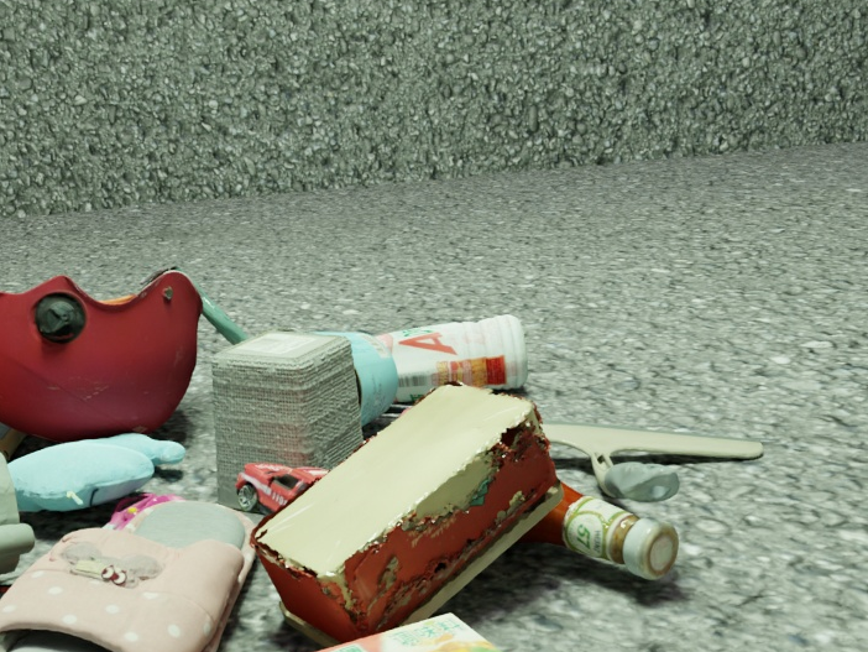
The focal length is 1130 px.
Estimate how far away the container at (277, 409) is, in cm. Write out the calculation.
Edge pixels: (237, 343), (236, 507)
True size ≈ 11.9 cm
Size in the image = √((237 - 236)² + (507 - 343)²) = 164 px
Distance = focal length · true size / size in the image = 1130 · 11.9 / 164 = 82.0 cm
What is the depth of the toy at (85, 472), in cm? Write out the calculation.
Edge pixels: (12, 482), (185, 454)
True size ≈ 13.1 cm
Size in the image = √((185 - 12)² + (482 - 454)²) = 175 px
Distance = focal length · true size / size in the image = 1130 · 13.1 / 175 = 84.6 cm
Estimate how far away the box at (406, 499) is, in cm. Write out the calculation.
Edge pixels: (284, 612), (539, 417)
True size ≈ 18.0 cm
Size in the image = √((539 - 284)² + (612 - 417)²) = 321 px
Distance = focal length · true size / size in the image = 1130 · 18.0 / 321 = 63.4 cm
